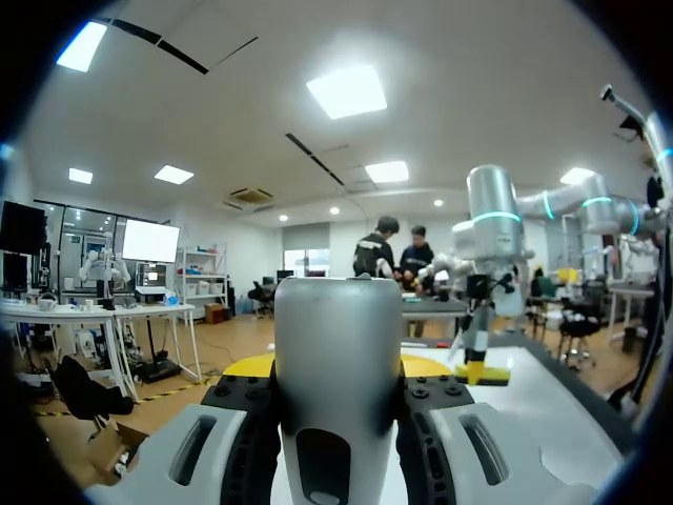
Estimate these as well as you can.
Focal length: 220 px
Which of these is closer to the viewer: pixel (335, 81) or pixel (258, 366)? pixel (258, 366)
Tell me the distance from the camera to pixel (220, 251). (in feet) A rough figure will do. 15
Is pixel (255, 194) more in the foreground than the silver probe near (337, 337)? no
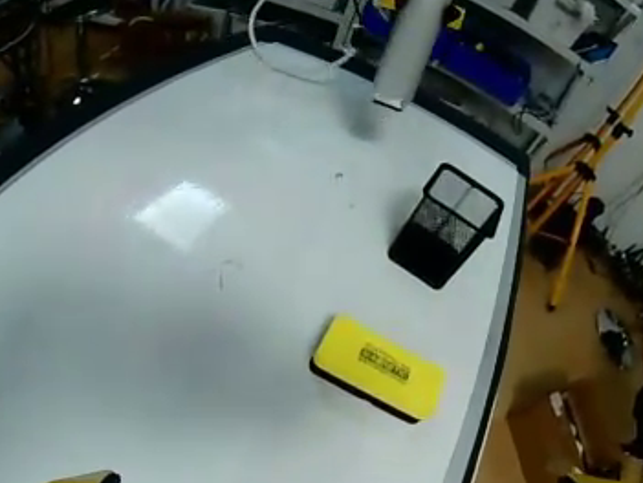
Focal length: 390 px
Which of these is closer to the viewer: pixel (178, 180) or pixel (187, 313)? pixel (187, 313)
Tell me the distance from the camera to the eraser near (376, 370). (in feet) A rough figure will do. 1
Is pixel (79, 257) more in the foreground than pixel (116, 24)? yes
